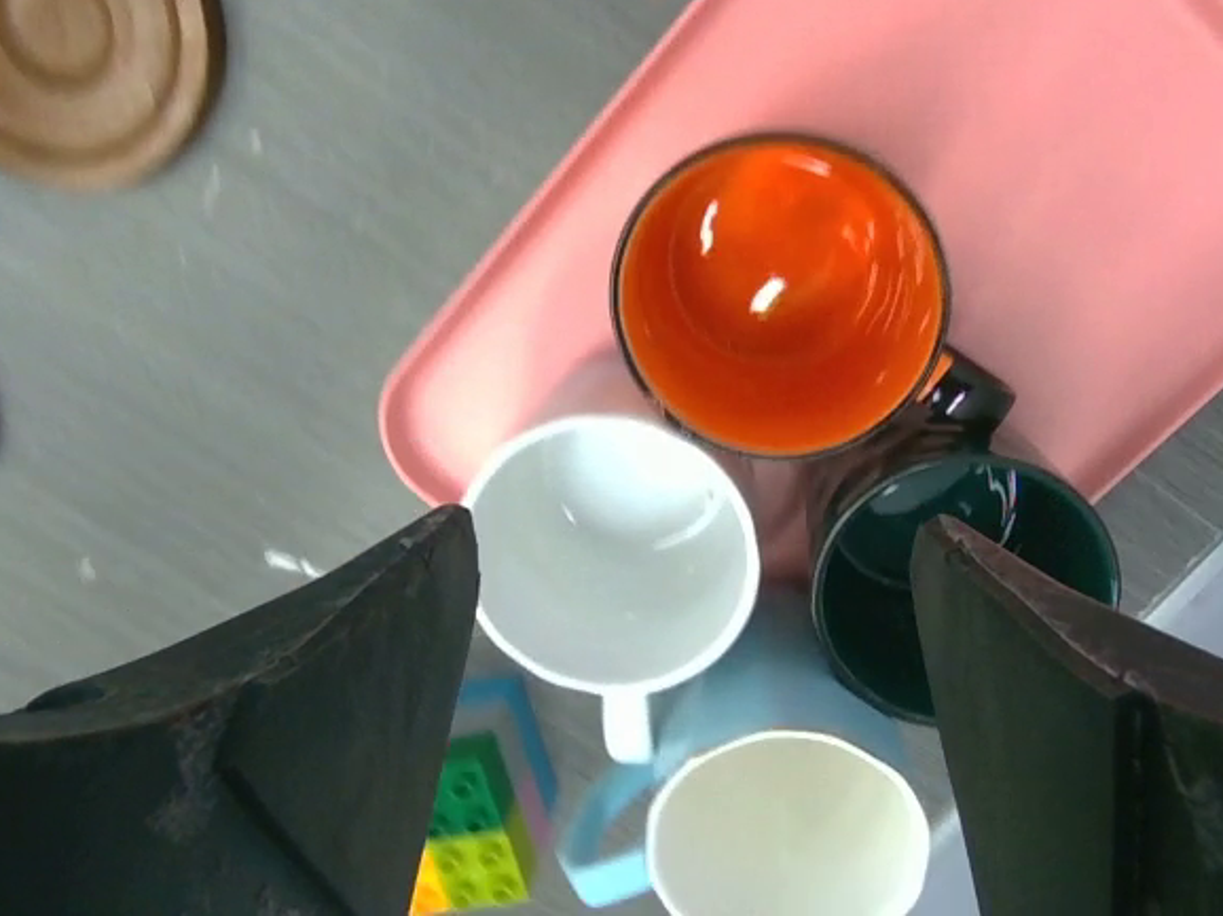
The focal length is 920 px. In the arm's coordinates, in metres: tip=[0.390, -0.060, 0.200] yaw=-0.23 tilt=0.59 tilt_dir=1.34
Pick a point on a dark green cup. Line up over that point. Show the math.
Dark green cup: pixel (870, 616)
Where the gripper would land: (699, 331)
Offset right in the image ≈ 0.059 m
Offset up in the image ≈ -0.093 m
Image right, in the arm's axes = (cos(yaw), sin(yaw)) = (cos(-0.23), sin(-0.23)) = (0.974, -0.228)
Image up, in the arm's axes = (-sin(yaw), cos(yaw)) = (0.228, 0.974)
Move = offset right × image right + offset up × image up = 0.059 × (0.974, -0.228) + (-0.093) × (0.228, 0.974) = (0.036, -0.104) m
Goal = tip + move = (0.390, -0.060) + (0.036, -0.104) = (0.426, -0.164) m
Distance to move = √(0.036² + (-0.104)²) = 0.110 m
Lined up before moving (within 0.02 m)? 0.110 ≥ 0.02, so no
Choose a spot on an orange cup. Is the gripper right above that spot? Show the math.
Orange cup: pixel (783, 295)
Where the gripper would land: (699, 331)
Offset right in the image ≈ 0.030 m
Offset up in the image ≈ 0.011 m
Image right, in the arm's axes = (cos(yaw), sin(yaw)) = (cos(-0.23), sin(-0.23)) = (0.974, -0.228)
Image up, in the arm's axes = (-sin(yaw), cos(yaw)) = (0.228, 0.974)
Move = offset right × image right + offset up × image up = 0.030 × (0.974, -0.228) + 0.011 × (0.228, 0.974) = (0.032, 0.004) m
Goal = tip + move = (0.390, -0.060) + (0.032, 0.004) = (0.422, -0.056) m
Distance to move = √(0.032² + 0.004²) = 0.032 m
Lined up (within 0.02 m)? 0.032 ≥ 0.02, so no
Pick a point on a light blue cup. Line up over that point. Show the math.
Light blue cup: pixel (786, 821)
Where the gripper would land: (699, 331)
Offset right in the image ≈ 0.027 m
Offset up in the image ≈ -0.143 m
Image right, in the arm's axes = (cos(yaw), sin(yaw)) = (cos(-0.23), sin(-0.23)) = (0.974, -0.228)
Image up, in the arm's axes = (-sin(yaw), cos(yaw)) = (0.228, 0.974)
Move = offset right × image right + offset up × image up = 0.027 × (0.974, -0.228) + (-0.143) × (0.228, 0.974) = (-0.006, -0.145) m
Goal = tip + move = (0.390, -0.060) + (-0.006, -0.145) = (0.384, -0.205) m
Distance to move = √((-0.006)² + (-0.145)²) = 0.145 m
Lined up before moving (within 0.02 m)? 0.145 ≥ 0.02, so no
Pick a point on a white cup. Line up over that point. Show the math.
White cup: pixel (614, 553)
Where the gripper would land: (699, 331)
Offset right in the image ≈ -0.032 m
Offset up in the image ≈ -0.086 m
Image right, in the arm's axes = (cos(yaw), sin(yaw)) = (cos(-0.23), sin(-0.23)) = (0.974, -0.228)
Image up, in the arm's axes = (-sin(yaw), cos(yaw)) = (0.228, 0.974)
Move = offset right × image right + offset up × image up = -0.032 × (0.974, -0.228) + (-0.086) × (0.228, 0.974) = (-0.051, -0.076) m
Goal = tip + move = (0.390, -0.060) + (-0.051, -0.076) = (0.339, -0.136) m
Distance to move = √((-0.051)² + (-0.076)²) = 0.092 m
Lined up before moving (within 0.02 m)? 0.092 ≥ 0.02, so no
